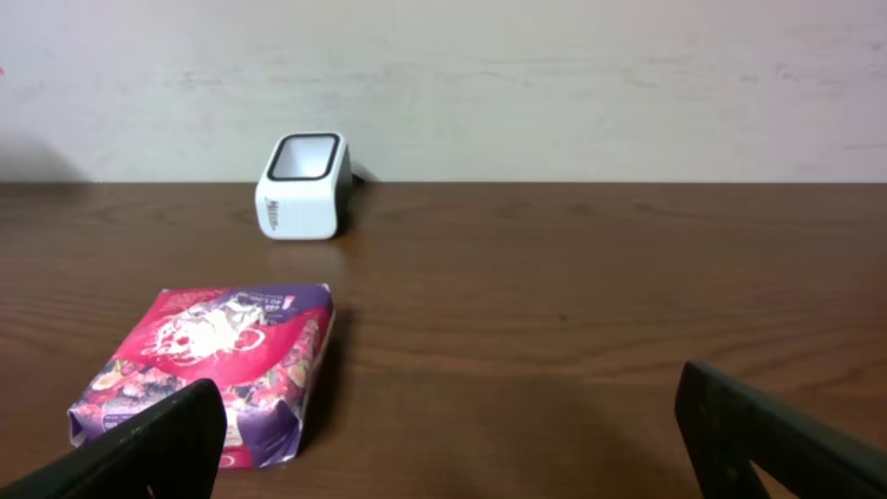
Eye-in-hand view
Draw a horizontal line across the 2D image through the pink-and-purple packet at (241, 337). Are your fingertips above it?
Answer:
No.
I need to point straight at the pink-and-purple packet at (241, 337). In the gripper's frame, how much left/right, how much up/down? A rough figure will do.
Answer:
125 mm to the left, then 97 mm down.
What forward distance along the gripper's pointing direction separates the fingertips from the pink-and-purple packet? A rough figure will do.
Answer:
160 mm.
